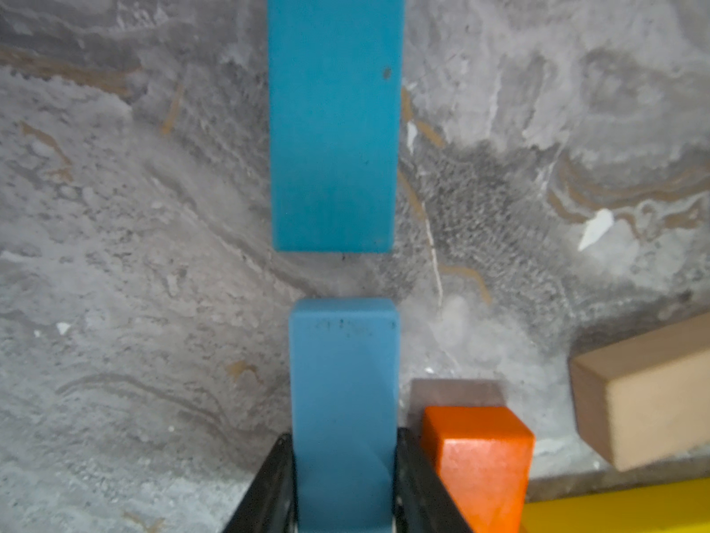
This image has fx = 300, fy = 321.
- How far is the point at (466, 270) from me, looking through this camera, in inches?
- 3.5 in
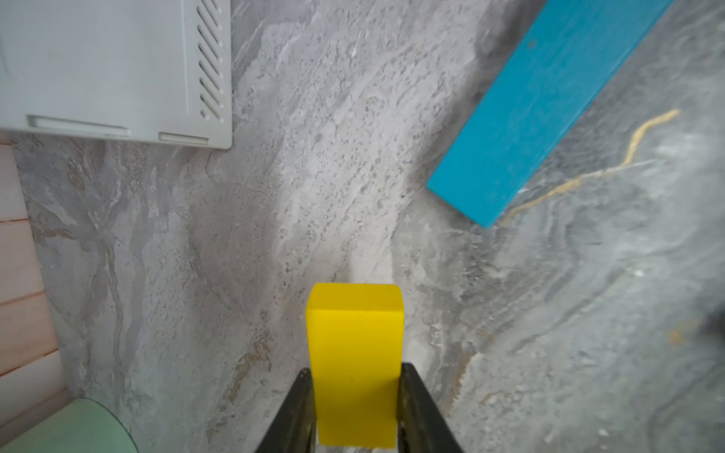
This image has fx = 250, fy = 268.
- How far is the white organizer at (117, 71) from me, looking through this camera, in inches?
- 3.3 in
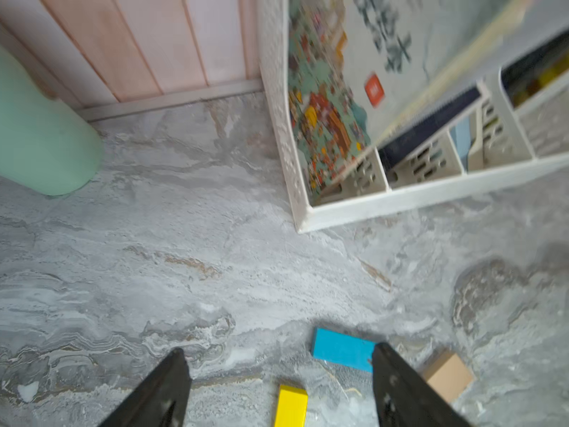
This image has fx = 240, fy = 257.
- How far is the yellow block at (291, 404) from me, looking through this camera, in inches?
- 9.7 in
